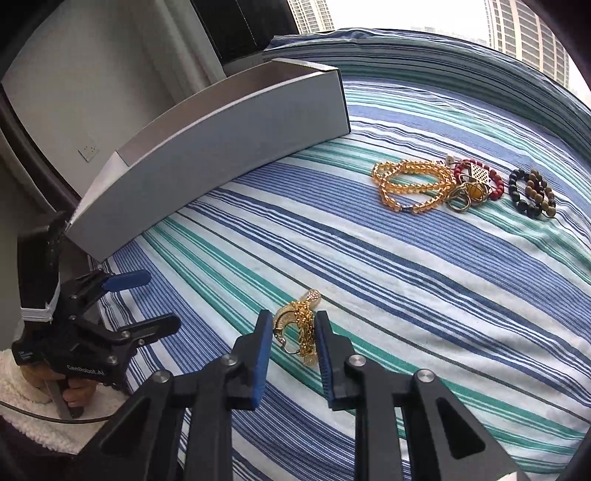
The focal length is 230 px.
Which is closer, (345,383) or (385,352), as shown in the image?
(345,383)

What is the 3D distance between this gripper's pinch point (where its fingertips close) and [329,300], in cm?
4.6

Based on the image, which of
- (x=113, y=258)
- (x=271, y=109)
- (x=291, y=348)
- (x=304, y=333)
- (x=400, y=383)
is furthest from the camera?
(x=113, y=258)

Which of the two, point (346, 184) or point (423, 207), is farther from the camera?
point (346, 184)

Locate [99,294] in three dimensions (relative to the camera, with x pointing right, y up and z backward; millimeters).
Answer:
(-199, -40, -168)

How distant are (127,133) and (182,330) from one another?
1.062m

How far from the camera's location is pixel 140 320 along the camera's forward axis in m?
0.207

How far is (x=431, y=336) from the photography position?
129 millimetres

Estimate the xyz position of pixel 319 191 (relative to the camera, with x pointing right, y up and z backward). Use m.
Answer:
(0.028, 0.067, -0.231)

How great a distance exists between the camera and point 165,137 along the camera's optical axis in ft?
1.436

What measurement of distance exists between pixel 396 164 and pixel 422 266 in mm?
125

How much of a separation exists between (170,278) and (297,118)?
0.241 m

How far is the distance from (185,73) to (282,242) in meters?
0.891

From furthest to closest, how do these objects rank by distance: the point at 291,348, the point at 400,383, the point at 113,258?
the point at 113,258 → the point at 291,348 → the point at 400,383

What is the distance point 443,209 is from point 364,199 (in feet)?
0.259

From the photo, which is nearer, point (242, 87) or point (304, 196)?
point (304, 196)

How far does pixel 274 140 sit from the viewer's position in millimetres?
259

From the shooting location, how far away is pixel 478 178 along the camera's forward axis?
0.552ft

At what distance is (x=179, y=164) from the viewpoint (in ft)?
0.794

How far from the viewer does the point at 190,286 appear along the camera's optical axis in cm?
21.3

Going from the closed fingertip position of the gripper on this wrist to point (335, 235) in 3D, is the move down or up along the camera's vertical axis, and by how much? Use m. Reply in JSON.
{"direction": "up", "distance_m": 0.054}

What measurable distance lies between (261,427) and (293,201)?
0.209m

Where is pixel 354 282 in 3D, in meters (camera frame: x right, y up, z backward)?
(0.047, -0.020, -0.168)

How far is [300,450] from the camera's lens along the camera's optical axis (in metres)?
0.111

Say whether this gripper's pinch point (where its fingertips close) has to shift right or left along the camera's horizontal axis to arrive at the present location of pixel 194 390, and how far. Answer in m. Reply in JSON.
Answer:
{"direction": "left", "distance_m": 0.035}

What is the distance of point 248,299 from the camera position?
187 millimetres

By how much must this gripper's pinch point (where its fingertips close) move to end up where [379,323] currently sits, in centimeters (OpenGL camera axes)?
(5.9, -1.1, -1.7)
